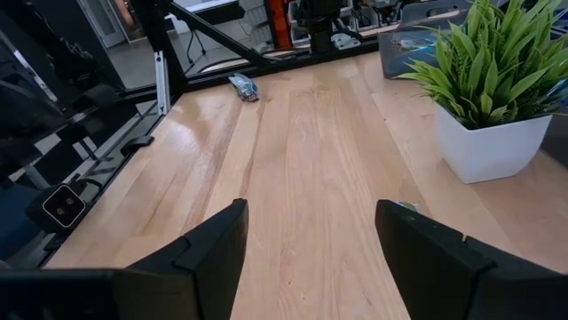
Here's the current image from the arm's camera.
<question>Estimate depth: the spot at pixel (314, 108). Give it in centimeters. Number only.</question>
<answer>48.6</answer>
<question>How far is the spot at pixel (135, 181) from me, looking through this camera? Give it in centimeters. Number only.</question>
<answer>42.9</answer>
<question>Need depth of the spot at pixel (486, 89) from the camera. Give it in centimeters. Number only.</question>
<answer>21.8</answer>
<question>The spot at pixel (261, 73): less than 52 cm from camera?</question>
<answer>no</answer>
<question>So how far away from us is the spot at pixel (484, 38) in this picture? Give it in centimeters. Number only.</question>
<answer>22.5</answer>
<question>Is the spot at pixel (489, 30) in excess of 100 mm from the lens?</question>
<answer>yes</answer>
